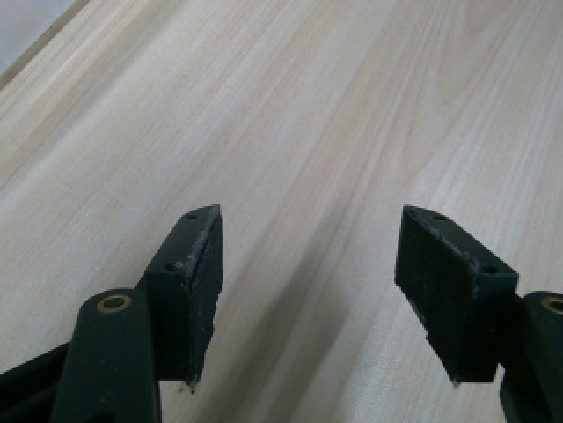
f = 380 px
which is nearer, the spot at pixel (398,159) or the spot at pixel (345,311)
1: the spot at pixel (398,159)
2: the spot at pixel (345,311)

2

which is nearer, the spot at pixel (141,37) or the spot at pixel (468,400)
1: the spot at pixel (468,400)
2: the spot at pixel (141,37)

1

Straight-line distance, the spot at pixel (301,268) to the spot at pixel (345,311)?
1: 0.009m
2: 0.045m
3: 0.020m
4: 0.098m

3

